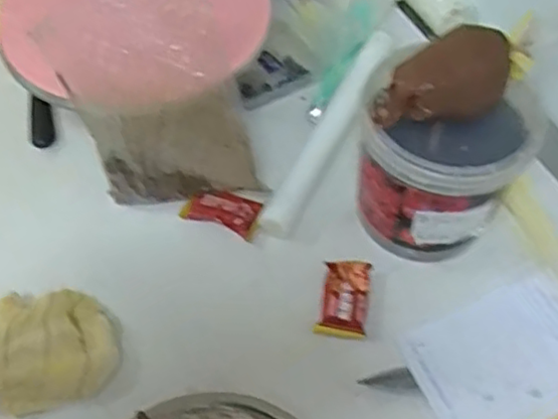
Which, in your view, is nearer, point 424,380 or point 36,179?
point 424,380

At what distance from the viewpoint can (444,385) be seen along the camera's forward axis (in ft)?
2.06

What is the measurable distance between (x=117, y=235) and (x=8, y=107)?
0.736ft

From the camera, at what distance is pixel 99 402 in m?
0.62

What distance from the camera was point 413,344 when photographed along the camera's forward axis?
641 mm

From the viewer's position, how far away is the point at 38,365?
1.969 ft

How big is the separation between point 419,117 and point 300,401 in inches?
11.52

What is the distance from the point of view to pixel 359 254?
0.71 metres

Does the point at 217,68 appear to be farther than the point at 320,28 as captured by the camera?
No

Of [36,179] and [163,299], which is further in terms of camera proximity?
[36,179]

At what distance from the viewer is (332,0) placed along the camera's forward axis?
96.3 cm

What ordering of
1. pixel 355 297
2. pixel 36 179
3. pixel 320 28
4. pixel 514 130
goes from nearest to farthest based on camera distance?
1. pixel 514 130
2. pixel 355 297
3. pixel 36 179
4. pixel 320 28

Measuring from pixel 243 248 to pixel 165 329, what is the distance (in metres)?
0.12

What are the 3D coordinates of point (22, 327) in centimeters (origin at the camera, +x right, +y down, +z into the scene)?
(-23.7, 10.9, 60.6)

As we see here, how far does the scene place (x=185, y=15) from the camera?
0.57 metres

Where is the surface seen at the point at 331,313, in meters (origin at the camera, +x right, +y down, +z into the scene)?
(0.053, 0.105, 0.663)

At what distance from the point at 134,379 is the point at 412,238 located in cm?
31.2

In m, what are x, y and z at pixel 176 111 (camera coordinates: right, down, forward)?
(-0.100, -0.096, 0.639)

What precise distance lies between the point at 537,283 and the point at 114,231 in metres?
0.47

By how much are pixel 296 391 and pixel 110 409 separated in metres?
0.18

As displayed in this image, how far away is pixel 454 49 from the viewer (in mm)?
586

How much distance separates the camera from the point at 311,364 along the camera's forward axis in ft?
2.15

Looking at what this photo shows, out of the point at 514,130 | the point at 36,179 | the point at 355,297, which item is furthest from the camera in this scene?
the point at 36,179
